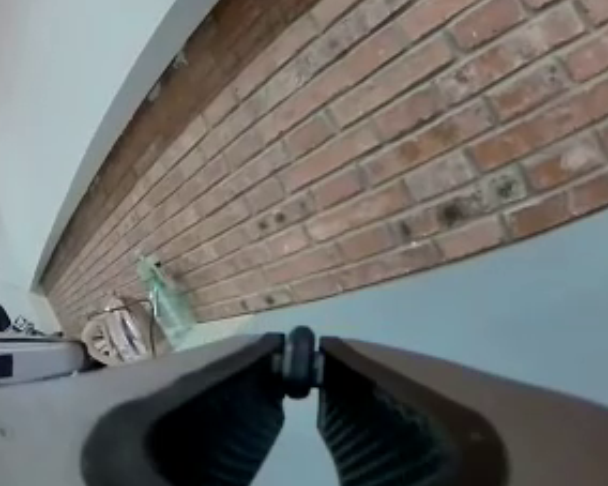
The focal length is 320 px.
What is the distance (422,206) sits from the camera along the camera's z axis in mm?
536

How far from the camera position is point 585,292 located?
11.80 inches

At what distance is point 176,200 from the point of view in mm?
912

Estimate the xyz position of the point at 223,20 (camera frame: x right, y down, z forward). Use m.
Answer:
(-0.176, -0.474, 0.588)

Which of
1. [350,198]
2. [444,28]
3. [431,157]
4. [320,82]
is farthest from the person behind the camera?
[350,198]

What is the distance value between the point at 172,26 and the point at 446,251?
0.686 meters

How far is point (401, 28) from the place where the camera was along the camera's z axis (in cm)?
43.1

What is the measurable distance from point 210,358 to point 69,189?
1.327 meters

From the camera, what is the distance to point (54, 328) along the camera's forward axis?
294.0cm

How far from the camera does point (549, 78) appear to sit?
35.5 centimetres

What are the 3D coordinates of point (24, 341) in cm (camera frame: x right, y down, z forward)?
(-24.3, 9.7, 23.7)

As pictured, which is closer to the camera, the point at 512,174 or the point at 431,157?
the point at 512,174

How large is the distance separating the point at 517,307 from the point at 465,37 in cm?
38.0

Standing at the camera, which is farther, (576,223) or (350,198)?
(350,198)

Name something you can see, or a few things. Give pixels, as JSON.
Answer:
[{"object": "knife", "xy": [294, 360]}]

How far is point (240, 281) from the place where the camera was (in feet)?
2.895

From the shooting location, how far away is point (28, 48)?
3.178ft

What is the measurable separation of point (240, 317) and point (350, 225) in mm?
488
